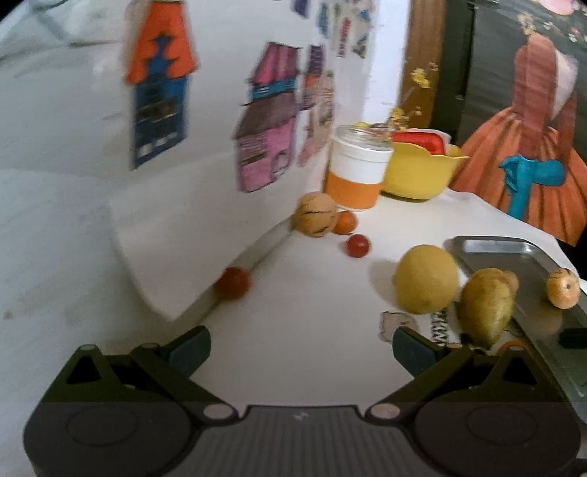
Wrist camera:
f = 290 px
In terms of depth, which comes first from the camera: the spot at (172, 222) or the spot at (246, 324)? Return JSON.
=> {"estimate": "spot at (172, 222)"}
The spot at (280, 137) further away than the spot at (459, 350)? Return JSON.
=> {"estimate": true}
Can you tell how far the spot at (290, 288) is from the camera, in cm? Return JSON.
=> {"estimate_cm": 23.9}
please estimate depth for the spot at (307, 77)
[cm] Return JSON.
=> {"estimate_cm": 21.7}
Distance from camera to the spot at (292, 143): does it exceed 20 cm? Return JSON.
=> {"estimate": true}
